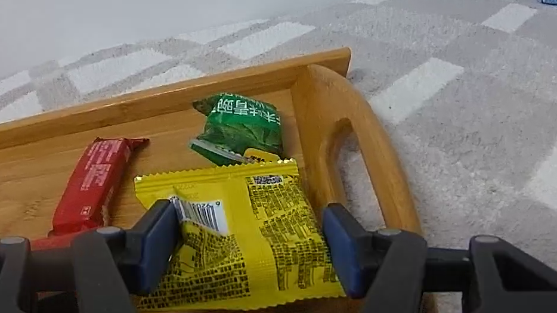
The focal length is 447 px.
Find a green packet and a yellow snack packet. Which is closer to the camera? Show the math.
Green packet: pixel (241, 125), depth ≈ 22.1 cm
Yellow snack packet: pixel (248, 230), depth ≈ 13.3 cm
Depths: 13.3 < 22.1
Closer: yellow snack packet
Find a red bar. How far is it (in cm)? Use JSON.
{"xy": [97, 185], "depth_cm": 22.3}
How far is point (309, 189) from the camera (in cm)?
21.0
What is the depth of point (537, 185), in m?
0.186
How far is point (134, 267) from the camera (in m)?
0.093
